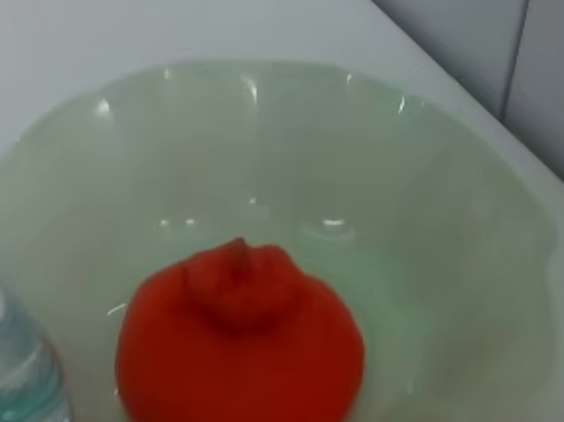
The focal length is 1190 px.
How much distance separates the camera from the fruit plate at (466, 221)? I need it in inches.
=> 18.6
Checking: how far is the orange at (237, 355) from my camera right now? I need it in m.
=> 0.401
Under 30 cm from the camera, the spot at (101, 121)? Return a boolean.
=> False
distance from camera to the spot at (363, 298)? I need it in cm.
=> 48.5
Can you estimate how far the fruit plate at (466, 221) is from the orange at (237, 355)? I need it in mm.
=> 123
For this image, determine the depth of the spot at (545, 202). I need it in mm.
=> 530
